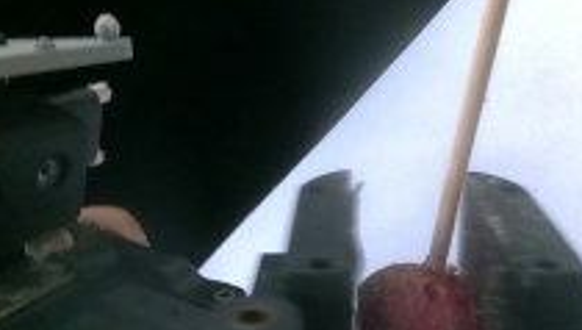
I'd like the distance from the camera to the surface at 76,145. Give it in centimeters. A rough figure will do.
roughly 15 centimeters
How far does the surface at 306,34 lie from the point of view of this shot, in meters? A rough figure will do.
roughly 1.24 meters
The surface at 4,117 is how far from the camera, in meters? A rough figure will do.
roughly 0.13 meters
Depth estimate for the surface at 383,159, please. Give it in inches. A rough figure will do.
roughly 15 inches
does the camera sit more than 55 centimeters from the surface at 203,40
yep
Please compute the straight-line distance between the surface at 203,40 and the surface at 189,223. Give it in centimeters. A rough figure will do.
roughly 36 centimeters
